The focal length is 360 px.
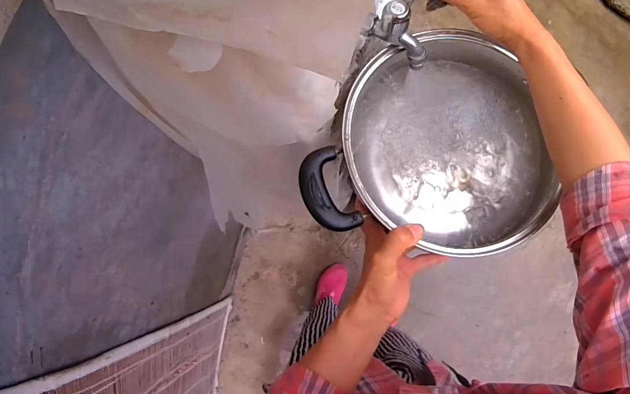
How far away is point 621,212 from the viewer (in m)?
0.187

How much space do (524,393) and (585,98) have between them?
264 mm

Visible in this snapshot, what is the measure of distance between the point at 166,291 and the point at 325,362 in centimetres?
57.9

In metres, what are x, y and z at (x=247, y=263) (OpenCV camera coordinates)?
(-0.275, 0.263, 1.392)

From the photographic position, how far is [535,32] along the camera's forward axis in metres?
0.246

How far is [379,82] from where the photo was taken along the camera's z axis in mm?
422

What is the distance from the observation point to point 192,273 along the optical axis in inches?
36.28

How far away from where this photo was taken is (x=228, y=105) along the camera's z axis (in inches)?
11.61

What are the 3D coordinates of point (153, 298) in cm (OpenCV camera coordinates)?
(-37.7, 22.8, 72.7)

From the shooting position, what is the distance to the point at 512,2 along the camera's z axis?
0.252 metres

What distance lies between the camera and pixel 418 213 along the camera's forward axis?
0.421 m

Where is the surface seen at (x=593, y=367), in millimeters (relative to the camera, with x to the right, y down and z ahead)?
(175, 128, 170)

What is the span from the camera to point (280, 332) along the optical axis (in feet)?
4.624

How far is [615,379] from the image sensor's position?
14.3 cm

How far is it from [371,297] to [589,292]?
0.196m

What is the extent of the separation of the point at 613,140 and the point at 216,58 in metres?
0.286
